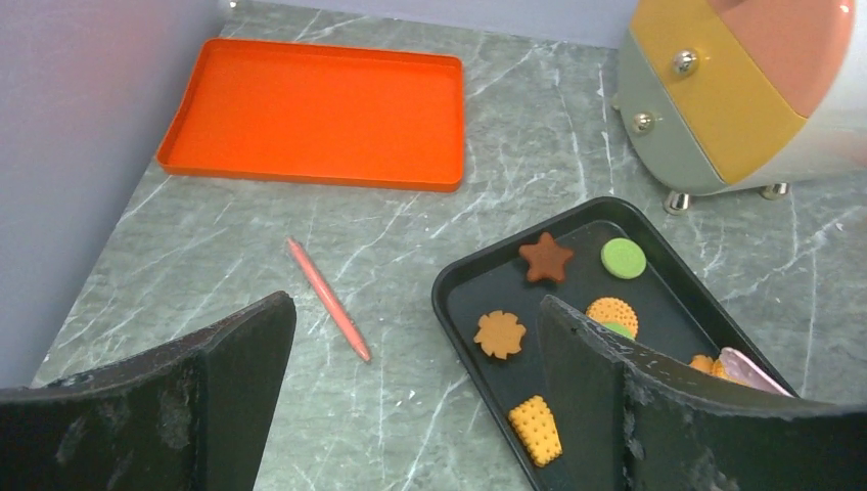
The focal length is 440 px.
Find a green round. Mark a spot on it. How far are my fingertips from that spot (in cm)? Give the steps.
Where the fingertips would meet: at (414, 300), depth ≈ 14.9 cm
Green round: at (624, 261), depth ≈ 43.8 cm
Forward = object depth - fingertip depth = 43.8 - 14.9 = 28.9 cm
Right of the fingertips ≈ 19.7 cm
Down from the fingertips ≈ -0.5 cm
Total distance = √(forward² + right² + down²) = √(28.9² + 19.7² + (-0.5)²) = 35.0 cm
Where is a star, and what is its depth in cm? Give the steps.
Position in the image: (546, 256)
Edge pixels: (521, 257), (572, 257)
Apparent size = 572 - 521 = 51 px
Real size ≈ 4.8 cm
Distance from the camera = focal length × real size / apparent size = 440 × 4.8 / 51 = 41.4 cm
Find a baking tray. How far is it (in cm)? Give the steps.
Position in the image: (302, 113)
Edge pixels: (180, 104), (463, 123)
Apparent size = √((463 - 180)² + (123 - 104)²) = 284 px
Real size ≈ 32.5 cm
Distance from the camera = focal length × real size / apparent size = 440 × 32.5 / 284 = 50.4 cm
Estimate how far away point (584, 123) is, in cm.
53.8
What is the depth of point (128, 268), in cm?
41.1
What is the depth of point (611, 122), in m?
0.54
